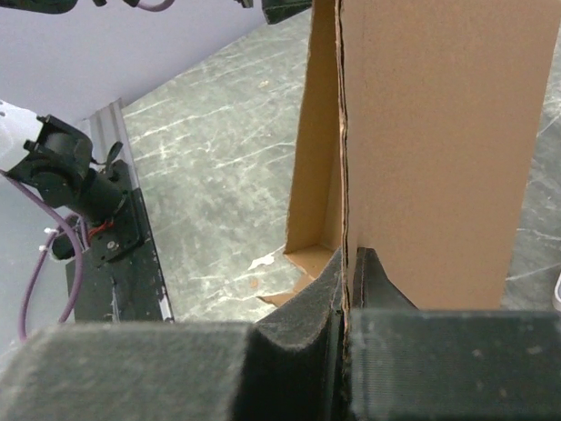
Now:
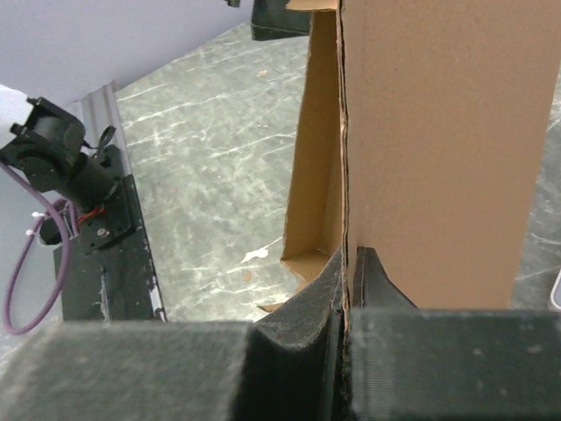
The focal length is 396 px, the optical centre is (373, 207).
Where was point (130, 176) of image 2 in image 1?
[138, 190]
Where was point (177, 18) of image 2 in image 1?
[180, 34]
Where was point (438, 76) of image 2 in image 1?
[424, 74]
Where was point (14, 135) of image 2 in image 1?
[27, 152]
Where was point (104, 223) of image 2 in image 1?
[113, 236]
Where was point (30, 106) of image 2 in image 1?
[40, 124]
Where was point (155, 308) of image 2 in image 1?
[165, 318]
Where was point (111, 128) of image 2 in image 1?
[118, 144]
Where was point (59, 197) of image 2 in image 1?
[70, 213]
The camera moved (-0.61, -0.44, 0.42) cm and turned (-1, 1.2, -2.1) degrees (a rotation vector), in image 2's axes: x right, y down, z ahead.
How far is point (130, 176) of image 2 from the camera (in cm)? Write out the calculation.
Match in image 1: (138, 190)
Lens distortion: small
Corrected for the turn = (138, 190) rotated by (1, -1.2, 2.1) degrees = (127, 174)
Shift in x = 127 - 130 = -3 px, too small to triangulate
Depth by eye ~ 59.1 cm
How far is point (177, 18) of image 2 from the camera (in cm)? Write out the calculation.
Match in image 1: (180, 34)
Lens distortion: small
Corrected for the turn = (180, 34) rotated by (1, -1.2, 2.1) degrees = (175, 17)
Shift in x = 175 - 177 = -2 px, too small to triangulate
Depth by eye ~ 72.9 cm
